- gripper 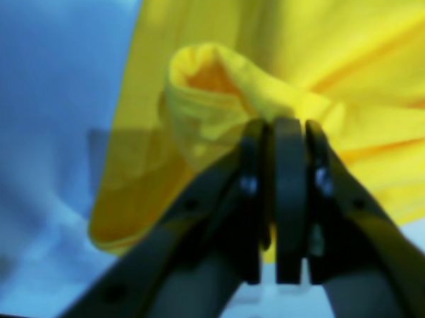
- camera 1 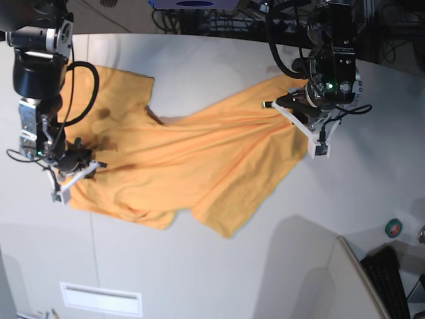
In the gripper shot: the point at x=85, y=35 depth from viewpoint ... 7.0in
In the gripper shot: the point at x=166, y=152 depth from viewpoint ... 6.8in
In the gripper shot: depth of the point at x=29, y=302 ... 9.1in
